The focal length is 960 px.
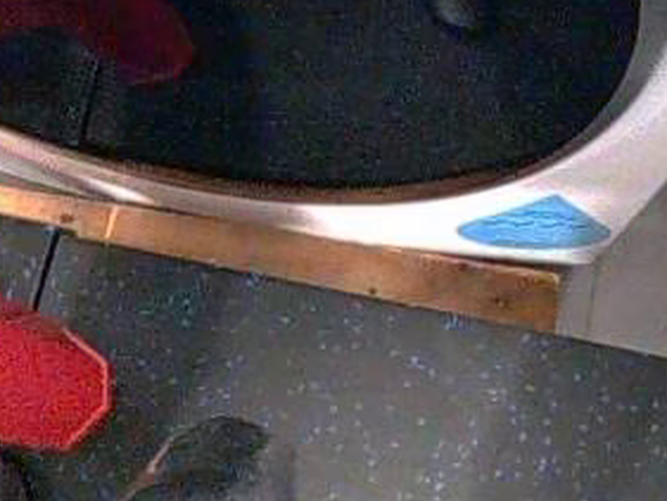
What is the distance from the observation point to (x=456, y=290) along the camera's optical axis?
2.379 feet

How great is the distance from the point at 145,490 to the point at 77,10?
573 millimetres

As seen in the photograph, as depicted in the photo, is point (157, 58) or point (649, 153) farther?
point (157, 58)

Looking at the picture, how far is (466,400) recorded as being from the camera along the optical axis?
63.2cm

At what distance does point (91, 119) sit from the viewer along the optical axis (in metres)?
0.701

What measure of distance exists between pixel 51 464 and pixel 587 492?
14.18 inches

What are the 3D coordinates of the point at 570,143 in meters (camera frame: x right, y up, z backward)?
(0.121, 0.053, -0.489)

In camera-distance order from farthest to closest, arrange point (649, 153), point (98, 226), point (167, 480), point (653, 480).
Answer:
point (98, 226)
point (653, 480)
point (649, 153)
point (167, 480)

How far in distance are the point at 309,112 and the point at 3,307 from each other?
0.752 ft

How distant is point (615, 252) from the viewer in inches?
32.19

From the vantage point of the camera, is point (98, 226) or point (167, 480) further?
point (98, 226)

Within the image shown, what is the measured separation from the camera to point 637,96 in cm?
42.6

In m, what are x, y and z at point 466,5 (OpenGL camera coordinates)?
(0.084, 0.151, -0.617)

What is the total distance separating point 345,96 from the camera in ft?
2.094

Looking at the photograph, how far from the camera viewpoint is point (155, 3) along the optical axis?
2.130ft

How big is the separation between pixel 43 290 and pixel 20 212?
0.393ft

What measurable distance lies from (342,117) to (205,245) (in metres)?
0.175

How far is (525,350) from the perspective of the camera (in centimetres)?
63.7

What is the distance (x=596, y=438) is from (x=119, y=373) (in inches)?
12.81

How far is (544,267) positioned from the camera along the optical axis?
74.1 centimetres

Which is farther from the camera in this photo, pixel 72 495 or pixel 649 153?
pixel 72 495

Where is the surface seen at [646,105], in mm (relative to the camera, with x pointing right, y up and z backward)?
(143, 65, -440)

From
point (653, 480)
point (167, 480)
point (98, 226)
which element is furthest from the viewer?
point (98, 226)
